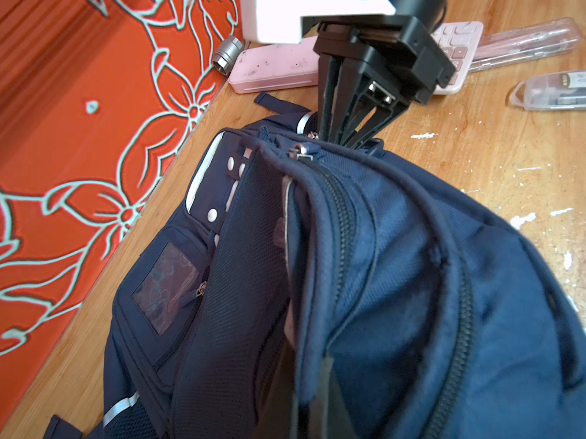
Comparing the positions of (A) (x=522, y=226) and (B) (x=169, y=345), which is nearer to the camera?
(A) (x=522, y=226)

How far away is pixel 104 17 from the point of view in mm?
369

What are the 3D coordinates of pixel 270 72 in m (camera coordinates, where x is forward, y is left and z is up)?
(0.431, 0.038, 0.244)

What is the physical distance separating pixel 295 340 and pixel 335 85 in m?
0.178

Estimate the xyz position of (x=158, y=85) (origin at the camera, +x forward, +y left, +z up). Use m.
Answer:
(0.453, 0.245, 0.229)

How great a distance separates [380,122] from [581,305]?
23.1cm

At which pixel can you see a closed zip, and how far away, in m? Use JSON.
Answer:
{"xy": [343, 227], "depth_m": 0.101}

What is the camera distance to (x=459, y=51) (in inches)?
12.09

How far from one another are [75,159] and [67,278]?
184mm

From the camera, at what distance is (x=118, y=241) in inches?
18.56

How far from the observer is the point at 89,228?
42.9 cm

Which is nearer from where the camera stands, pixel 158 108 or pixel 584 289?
pixel 584 289

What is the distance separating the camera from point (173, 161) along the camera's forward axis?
0.511 m

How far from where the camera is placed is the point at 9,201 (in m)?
0.347

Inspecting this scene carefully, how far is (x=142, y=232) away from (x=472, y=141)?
0.514m

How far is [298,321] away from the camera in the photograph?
3.36 inches

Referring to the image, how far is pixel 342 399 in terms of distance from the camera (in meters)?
0.067

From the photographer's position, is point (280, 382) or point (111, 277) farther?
point (111, 277)
